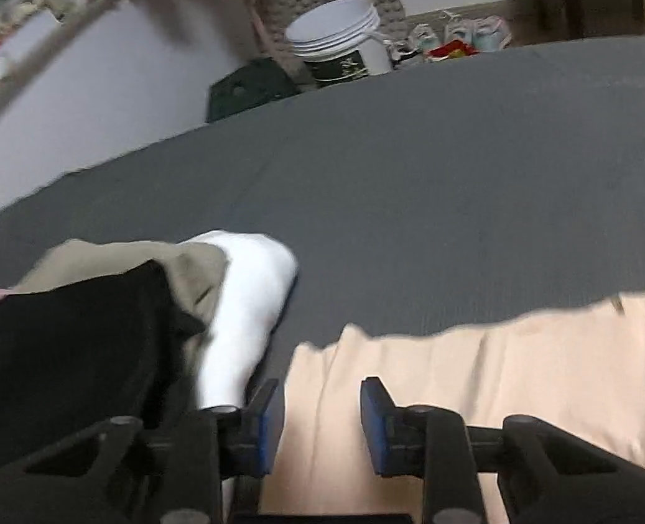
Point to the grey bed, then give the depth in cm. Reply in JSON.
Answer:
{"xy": [500, 159], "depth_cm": 26.2}

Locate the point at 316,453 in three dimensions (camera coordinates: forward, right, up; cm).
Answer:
(20.0, -0.3, -8.9)

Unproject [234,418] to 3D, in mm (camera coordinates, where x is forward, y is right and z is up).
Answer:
(97, -20, -35)

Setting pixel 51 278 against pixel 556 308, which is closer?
pixel 556 308

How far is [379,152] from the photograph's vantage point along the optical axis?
308 millimetres

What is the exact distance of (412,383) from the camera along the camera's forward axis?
20.1 centimetres

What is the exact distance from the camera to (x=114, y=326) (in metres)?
0.199

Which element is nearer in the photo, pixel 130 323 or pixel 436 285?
pixel 130 323

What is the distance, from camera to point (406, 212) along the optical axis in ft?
0.872

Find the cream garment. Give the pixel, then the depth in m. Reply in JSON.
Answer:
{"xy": [530, 390], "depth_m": 0.176}

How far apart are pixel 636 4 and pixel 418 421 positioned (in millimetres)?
1574

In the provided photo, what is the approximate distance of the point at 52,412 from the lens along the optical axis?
195 mm

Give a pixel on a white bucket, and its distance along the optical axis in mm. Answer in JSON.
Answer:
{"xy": [345, 35], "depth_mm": 1034}

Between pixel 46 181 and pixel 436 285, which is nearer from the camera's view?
pixel 436 285

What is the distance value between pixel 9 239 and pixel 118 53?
2.207 feet

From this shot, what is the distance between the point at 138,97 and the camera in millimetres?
1033

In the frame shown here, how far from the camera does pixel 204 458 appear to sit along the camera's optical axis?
0.239ft

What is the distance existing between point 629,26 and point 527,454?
1.494 meters

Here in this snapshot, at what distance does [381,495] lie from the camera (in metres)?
0.177

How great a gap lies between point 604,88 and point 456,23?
1.119 m
